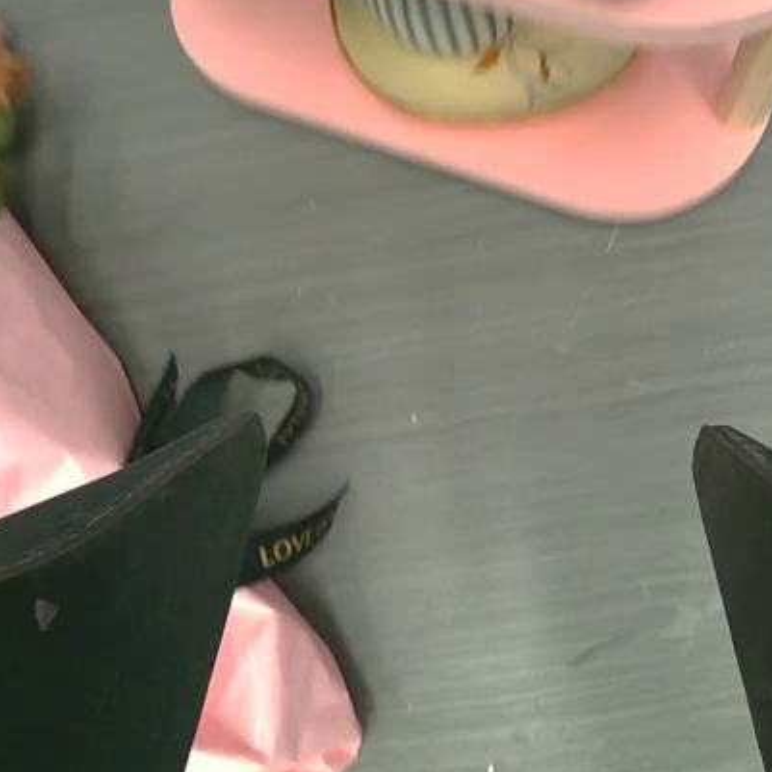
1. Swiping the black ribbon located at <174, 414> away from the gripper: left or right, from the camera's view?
Left.
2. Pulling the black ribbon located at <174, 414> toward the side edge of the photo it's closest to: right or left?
Left.
